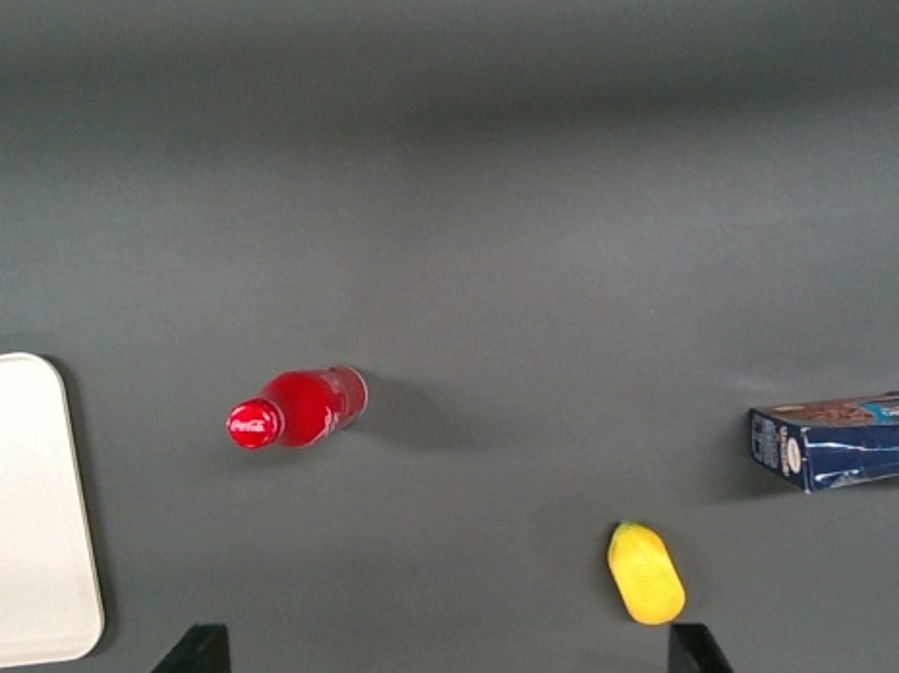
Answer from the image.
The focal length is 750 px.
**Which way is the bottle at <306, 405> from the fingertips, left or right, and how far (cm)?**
left: 10.7

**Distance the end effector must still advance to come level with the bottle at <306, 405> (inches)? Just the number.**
12.6

